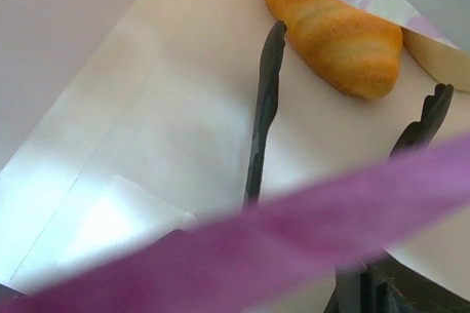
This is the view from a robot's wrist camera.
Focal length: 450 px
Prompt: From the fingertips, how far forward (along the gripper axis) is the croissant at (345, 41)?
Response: 4.3in.

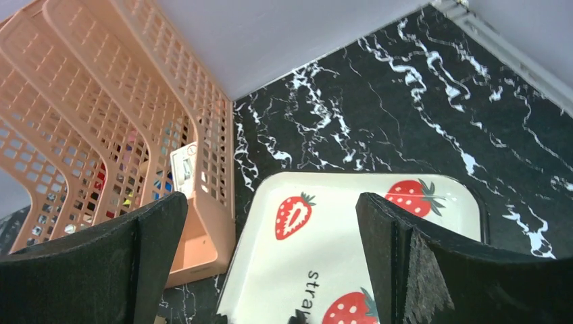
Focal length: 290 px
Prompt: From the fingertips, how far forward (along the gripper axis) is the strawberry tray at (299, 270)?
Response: 1.4in.

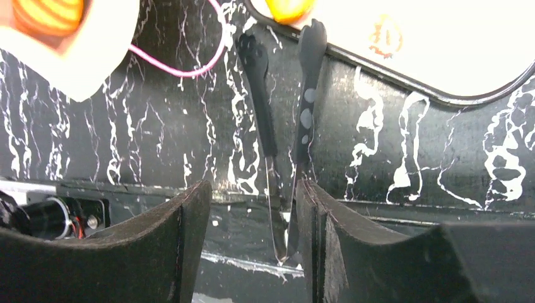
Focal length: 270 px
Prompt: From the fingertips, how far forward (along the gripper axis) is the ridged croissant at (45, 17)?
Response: 11.7in.

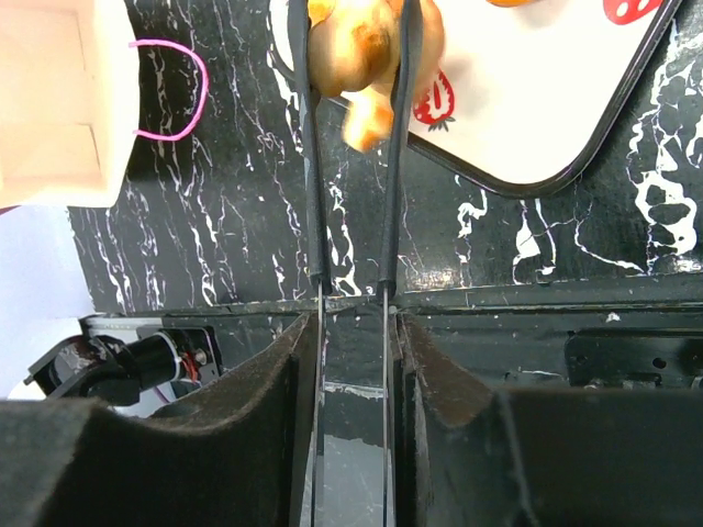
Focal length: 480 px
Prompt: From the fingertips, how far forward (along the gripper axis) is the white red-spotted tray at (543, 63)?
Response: 6.4in.

